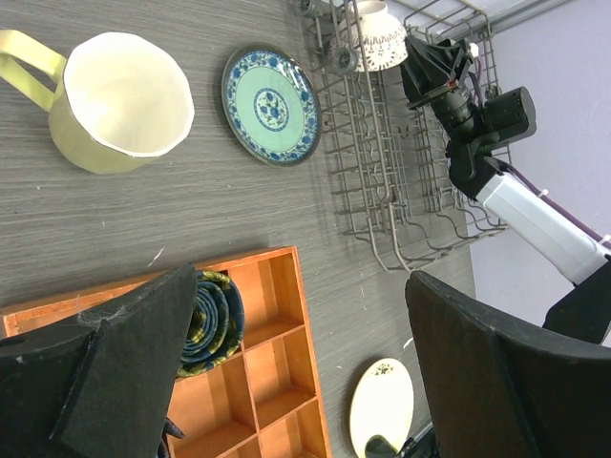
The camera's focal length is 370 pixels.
the depth move for the plate at (270, 102) to reach the mug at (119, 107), relative to the camera, is closer
Looking at the image, the orange-brown wooden compartment tray at (270, 377) is positioned relative to the mug in this vertical direction: down.
Measured against the plate at (270, 102), the mug falls to the left in the image.
Looking at the image, the orange-brown wooden compartment tray at (270, 377) is positioned relative to the plate at (270, 102) in this vertical direction: down.
To place the orange-brown wooden compartment tray at (270, 377) at the mug, the robot would have to move it horizontally to the left in the image.
